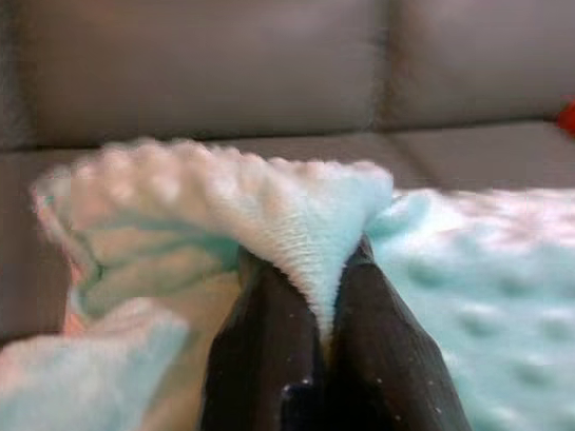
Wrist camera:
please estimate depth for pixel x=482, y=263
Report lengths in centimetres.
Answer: Somewhere near 10.8 centimeters.
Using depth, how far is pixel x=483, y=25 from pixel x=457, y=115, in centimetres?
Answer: My estimate is 16.7 centimeters.
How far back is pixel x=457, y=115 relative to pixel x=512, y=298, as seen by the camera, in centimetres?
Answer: by 75.2 centimeters
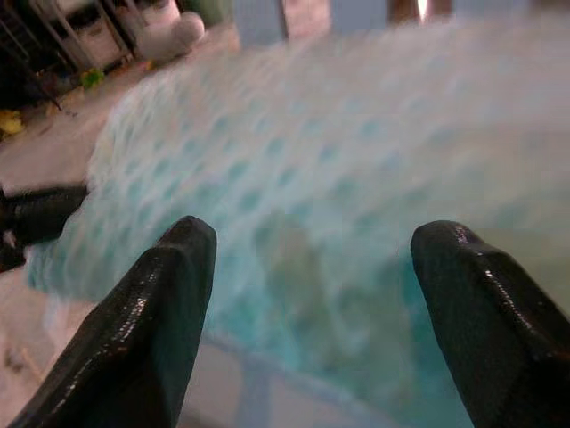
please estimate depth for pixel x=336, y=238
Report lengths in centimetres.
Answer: Somewhere near 12.4 centimeters.
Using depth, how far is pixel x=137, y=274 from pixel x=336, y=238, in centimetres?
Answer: My estimate is 7.2 centimeters.
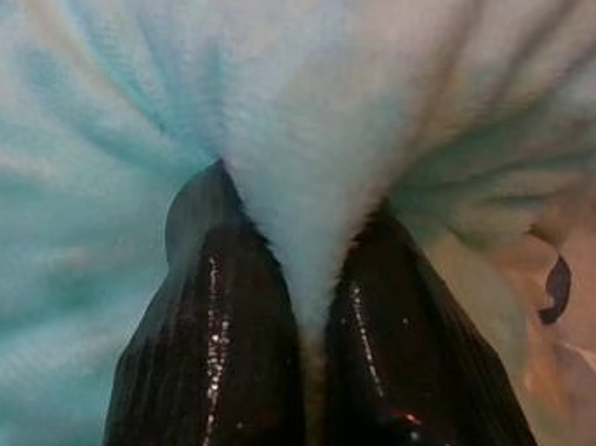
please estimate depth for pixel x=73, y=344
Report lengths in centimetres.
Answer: Somewhere near 10.2 centimeters.
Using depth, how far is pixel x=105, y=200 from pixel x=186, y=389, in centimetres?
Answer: My estimate is 5.0 centimeters.
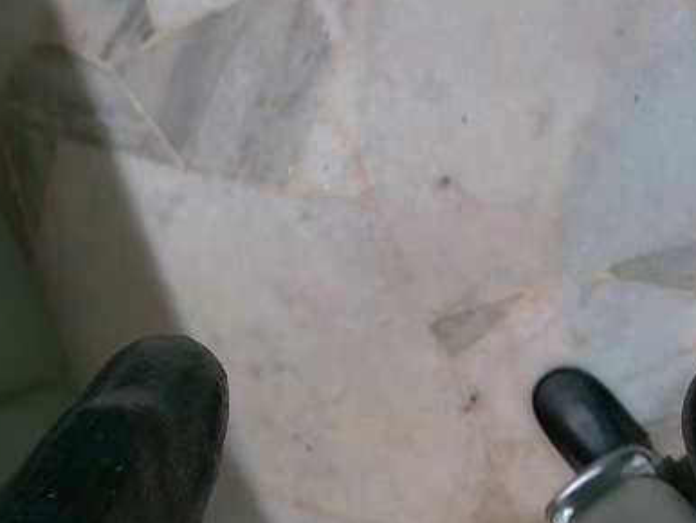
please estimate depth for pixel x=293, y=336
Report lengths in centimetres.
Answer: Somewhere near 70.7 centimeters.
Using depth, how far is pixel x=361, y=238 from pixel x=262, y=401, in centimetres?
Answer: My estimate is 18.7 centimeters.
